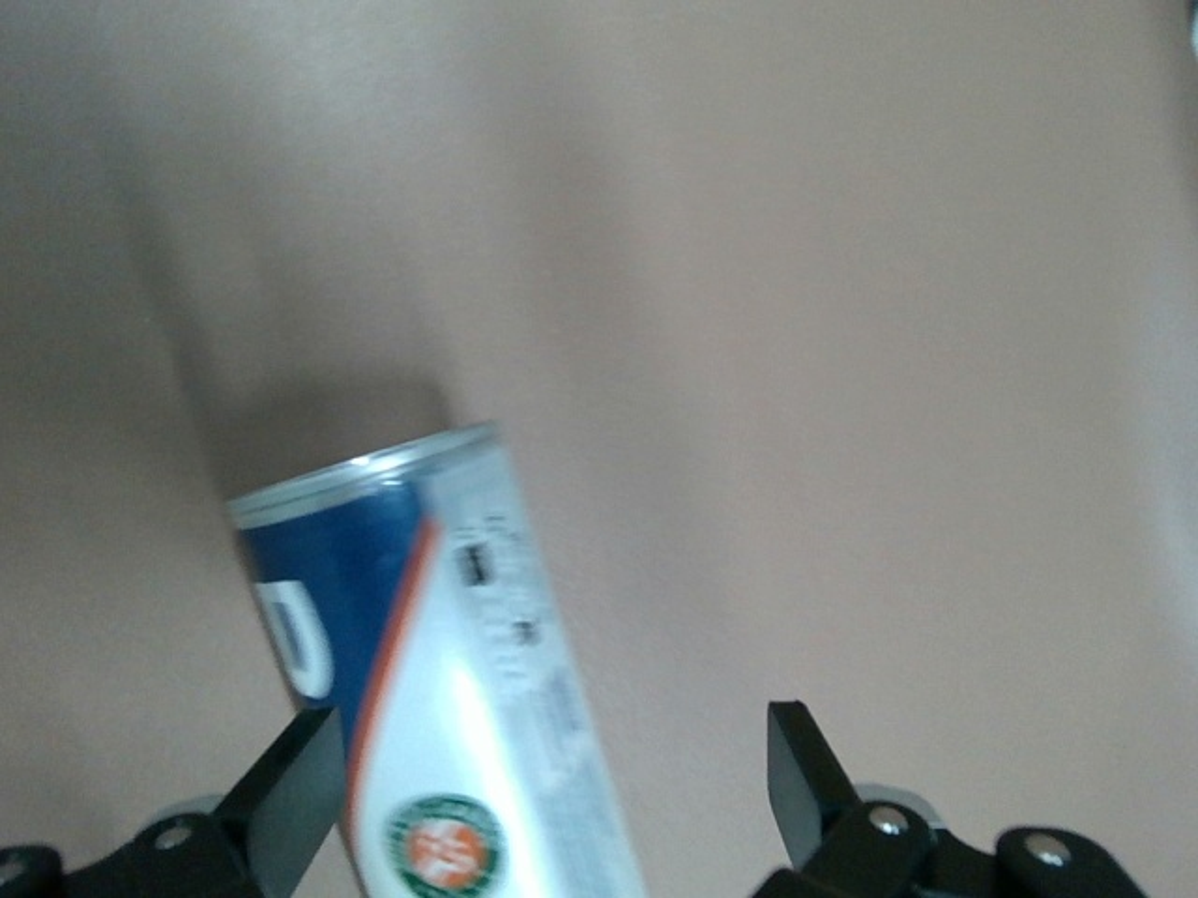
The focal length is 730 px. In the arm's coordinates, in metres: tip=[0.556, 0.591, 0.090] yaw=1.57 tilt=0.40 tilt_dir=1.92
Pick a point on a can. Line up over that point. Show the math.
Can: at (409, 608)
Spot straight below the gripper: (521, 680)
Offset right in the image ≈ -0.030 m
Offset up in the image ≈ 0.022 m
Image right, in the arm's axes = (cos(yaw), sin(yaw)) = (cos(1.57), sin(1.57)) = (0.001, 1.000)
Image up, in the arm's axes = (-sin(yaw), cos(yaw)) = (-1.000, 0.001)
Move = offset right × image right + offset up × image up = -0.030 × (0.001, 1.000) + 0.022 × (-1.000, 0.001) = (-0.022, -0.030) m
Target = tip + move = (0.556, 0.591) + (-0.022, -0.030) = (0.534, 0.561) m
Distance to move = √((-0.022)² + (-0.030)²) = 0.037 m
Lined up before the move (within 0.02 m)? 0.037 ≥ 0.02, so no
